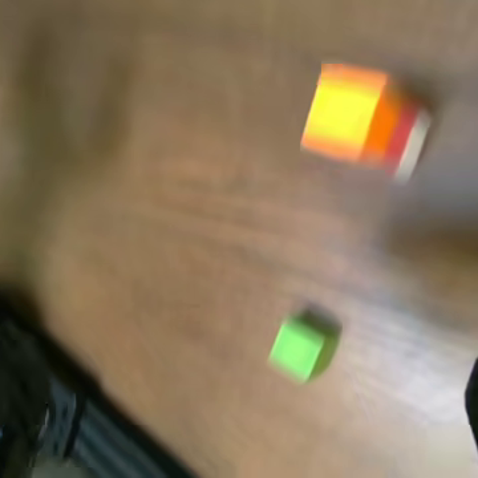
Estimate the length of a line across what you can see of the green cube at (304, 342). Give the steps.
Real span ≈ 3.3 cm
Edge pixels: (278, 329), (332, 356)
Span in the image = √((332 − 278)² + (356 − 329)²) = 60 px
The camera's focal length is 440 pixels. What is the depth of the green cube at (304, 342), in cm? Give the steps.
Distance = focal length × real span ÷ span in the image = 440 × 3.3 ÷ 60 = 24.2 cm
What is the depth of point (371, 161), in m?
0.233
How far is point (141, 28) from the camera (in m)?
0.323
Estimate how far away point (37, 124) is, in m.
0.396
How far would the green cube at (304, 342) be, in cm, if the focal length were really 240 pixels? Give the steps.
Distance = focal length × real span ÷ span in the image = 240 × 3.3 ÷ 60 = 13.2 cm
